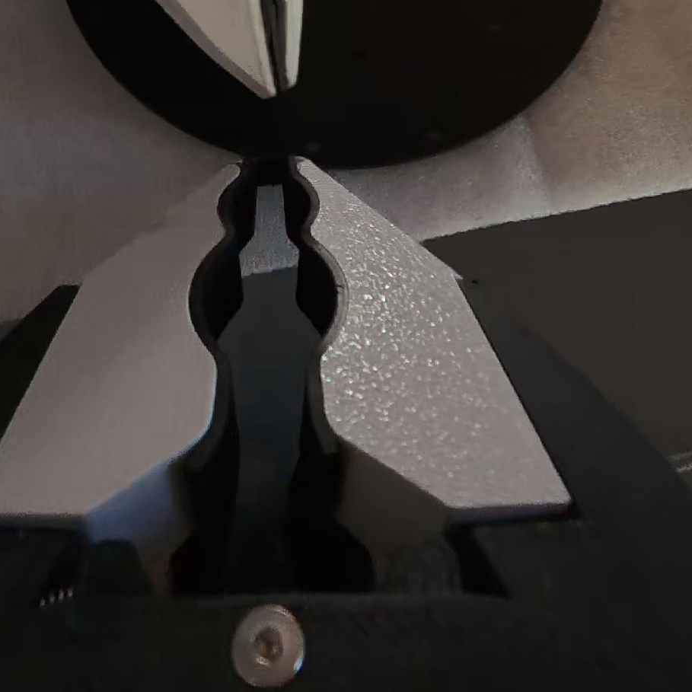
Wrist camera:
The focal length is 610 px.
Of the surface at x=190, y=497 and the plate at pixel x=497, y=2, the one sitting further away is the plate at pixel x=497, y=2.
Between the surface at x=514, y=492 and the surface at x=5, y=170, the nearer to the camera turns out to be the surface at x=514, y=492.
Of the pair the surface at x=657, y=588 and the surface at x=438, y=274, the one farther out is the surface at x=438, y=274.
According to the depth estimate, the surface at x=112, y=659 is 5.4 cm from the camera.
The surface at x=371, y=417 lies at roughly 7.8 cm from the camera.
